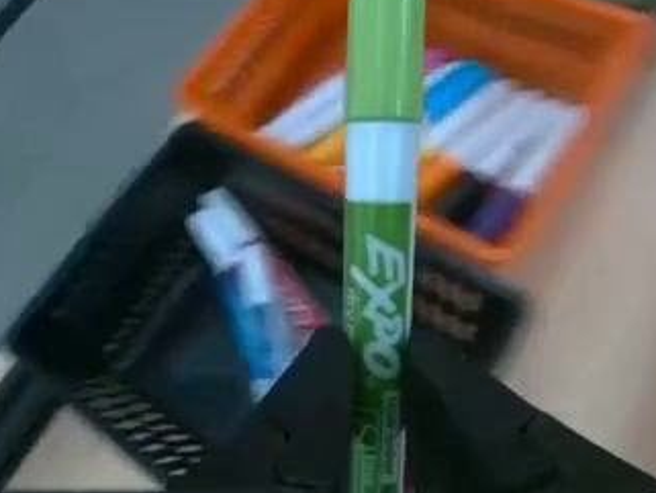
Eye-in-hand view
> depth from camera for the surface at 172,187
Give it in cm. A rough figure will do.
28
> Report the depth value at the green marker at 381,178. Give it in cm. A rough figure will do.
10
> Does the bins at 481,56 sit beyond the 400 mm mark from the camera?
nope
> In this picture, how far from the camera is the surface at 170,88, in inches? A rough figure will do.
58
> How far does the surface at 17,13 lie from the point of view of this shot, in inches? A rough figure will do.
67
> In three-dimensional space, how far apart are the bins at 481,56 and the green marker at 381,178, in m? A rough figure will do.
0.22
